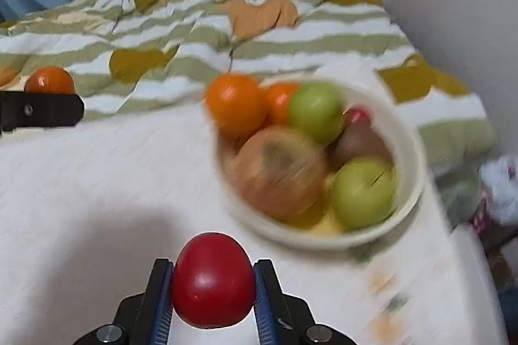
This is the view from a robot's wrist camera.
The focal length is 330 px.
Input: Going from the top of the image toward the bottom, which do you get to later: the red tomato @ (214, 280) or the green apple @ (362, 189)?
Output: the red tomato
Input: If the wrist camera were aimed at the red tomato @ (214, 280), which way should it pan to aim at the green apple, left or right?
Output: right
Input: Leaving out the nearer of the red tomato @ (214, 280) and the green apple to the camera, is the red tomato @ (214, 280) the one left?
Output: no
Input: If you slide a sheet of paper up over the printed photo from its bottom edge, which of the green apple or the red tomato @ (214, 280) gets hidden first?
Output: the red tomato
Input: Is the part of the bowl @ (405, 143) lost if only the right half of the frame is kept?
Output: no
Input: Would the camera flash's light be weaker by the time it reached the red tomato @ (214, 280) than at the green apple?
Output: no
